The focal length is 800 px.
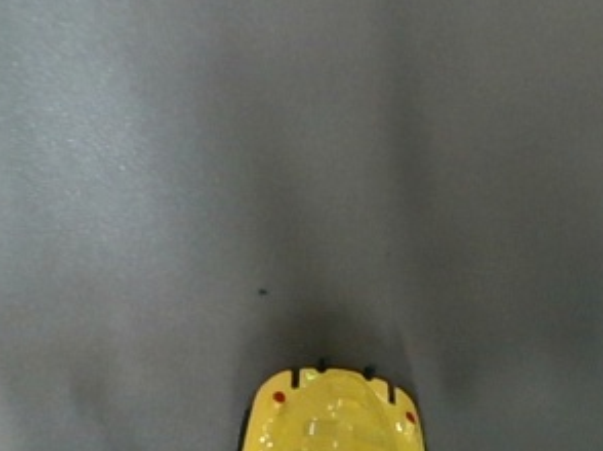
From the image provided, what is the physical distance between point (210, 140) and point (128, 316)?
0.158 feet

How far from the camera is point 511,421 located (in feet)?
0.682

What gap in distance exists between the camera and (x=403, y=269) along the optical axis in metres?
0.200

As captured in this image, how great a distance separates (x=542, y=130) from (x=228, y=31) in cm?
8.1

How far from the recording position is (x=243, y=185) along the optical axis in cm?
19.4

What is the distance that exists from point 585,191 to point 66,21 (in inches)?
5.25

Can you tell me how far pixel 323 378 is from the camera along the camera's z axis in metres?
0.185

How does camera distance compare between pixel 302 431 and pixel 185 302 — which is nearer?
pixel 302 431

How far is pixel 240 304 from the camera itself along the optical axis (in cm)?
19.8

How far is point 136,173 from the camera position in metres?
0.191

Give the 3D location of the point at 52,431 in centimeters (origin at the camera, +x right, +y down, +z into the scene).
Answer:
(-6.3, 5.2, 19.9)

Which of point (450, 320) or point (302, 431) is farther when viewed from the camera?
point (450, 320)

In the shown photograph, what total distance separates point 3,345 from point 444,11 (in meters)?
0.135

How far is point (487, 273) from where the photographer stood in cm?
20.2

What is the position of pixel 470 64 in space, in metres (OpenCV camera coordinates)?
(0.041, -0.039, 0.194)

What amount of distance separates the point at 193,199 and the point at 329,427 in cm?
6.3

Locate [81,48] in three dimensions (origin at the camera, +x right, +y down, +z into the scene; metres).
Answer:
(-0.052, -0.042, 0.186)

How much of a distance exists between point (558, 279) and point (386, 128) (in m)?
0.059

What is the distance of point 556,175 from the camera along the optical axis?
0.199 meters

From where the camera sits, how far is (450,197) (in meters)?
0.198
